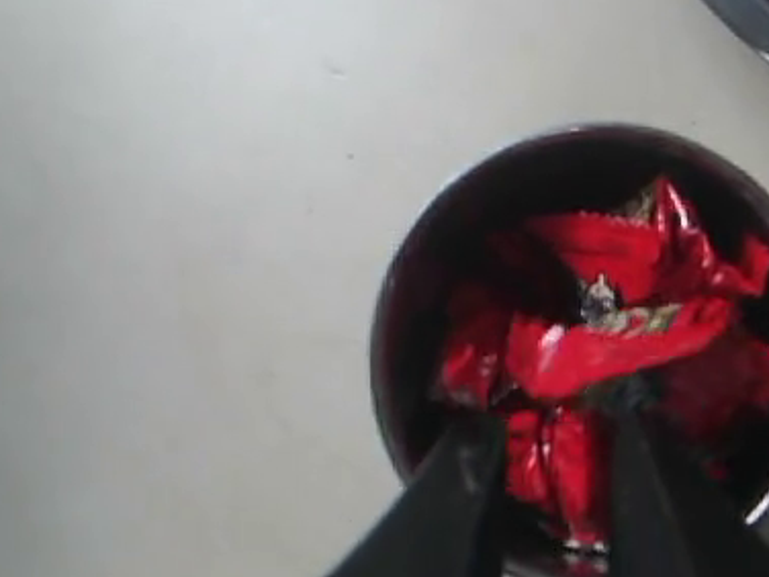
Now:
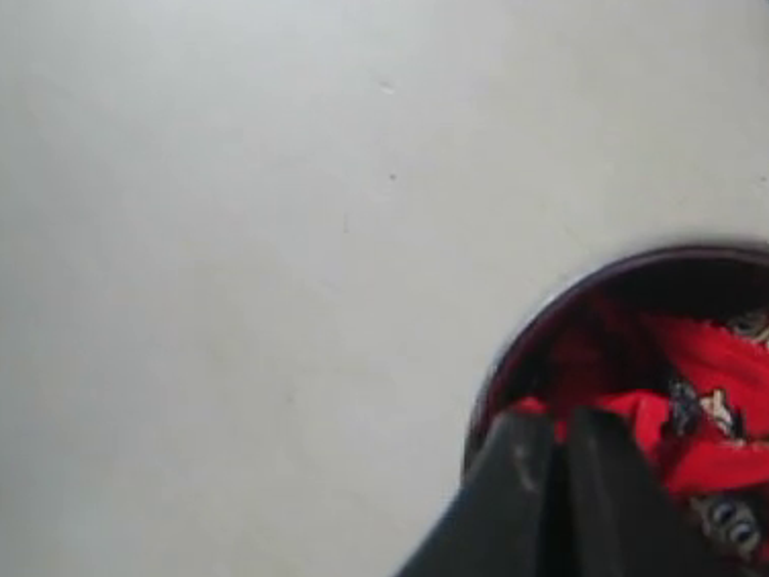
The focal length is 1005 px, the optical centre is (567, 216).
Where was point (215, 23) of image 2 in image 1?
[182, 35]
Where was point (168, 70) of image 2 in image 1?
[143, 82]
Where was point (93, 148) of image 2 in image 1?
[80, 159]
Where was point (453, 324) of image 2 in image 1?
hidden
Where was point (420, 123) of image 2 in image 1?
[372, 106]
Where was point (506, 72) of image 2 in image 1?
[447, 51]
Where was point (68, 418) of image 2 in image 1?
[72, 409]
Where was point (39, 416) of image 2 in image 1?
[46, 410]
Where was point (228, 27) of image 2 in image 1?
[193, 38]
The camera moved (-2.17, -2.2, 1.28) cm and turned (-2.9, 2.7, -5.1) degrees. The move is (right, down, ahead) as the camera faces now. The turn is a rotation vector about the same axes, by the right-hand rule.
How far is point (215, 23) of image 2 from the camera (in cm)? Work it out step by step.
Match in image 1: (182, 35)
Lens distortion: small
Corrected for the turn = (182, 35) rotated by (2.9, -2.7, 5.1) degrees = (143, -59)
Parallax in y = -59 - 23 = -82 px
Pixels from centre = -59 - 216 = -275 px
Depth = (focal length * move down - pixels from centre * move ahead) / parallax = (1005 * (-2.2) - (-275) * 1.28) / (-82) = (-2211 - (-352)) / (-82) = -1859 / (-82) = 22.7 cm
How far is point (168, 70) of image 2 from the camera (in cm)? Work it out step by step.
Match in image 1: (143, 82)
Lens distortion: small
Corrected for the turn = (143, 82) rotated by (2.9, -2.7, 5.1) degrees = (98, -14)
Parallax in y = -14 - 70 = -84 px
Pixels from centre = -14 - 216 = -230 px
Depth = (focal length * move down - pixels from centre * move ahead) / parallax = (1005 * (-2.2) - (-230) * 1.28) / (-84) = (-2211 - (-294.4)) / (-84) = -1916.6 / (-84) = 22.8 cm
